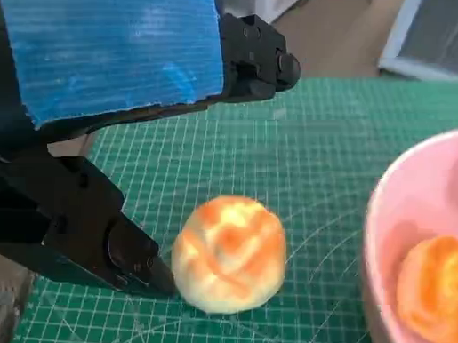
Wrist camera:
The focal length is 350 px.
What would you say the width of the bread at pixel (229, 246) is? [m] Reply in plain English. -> Measured across, the bread at pixel (229, 246) comes to 0.075 m.
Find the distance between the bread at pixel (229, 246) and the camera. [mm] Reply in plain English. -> From where the picture was taken, the bread at pixel (229, 246) is about 219 mm away.
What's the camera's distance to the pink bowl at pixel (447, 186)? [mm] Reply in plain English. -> From the lens, the pink bowl at pixel (447, 186) is about 227 mm away.
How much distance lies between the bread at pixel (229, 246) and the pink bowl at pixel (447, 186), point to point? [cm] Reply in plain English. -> The direct distance between the bread at pixel (229, 246) and the pink bowl at pixel (447, 186) works out to 14.8 cm.
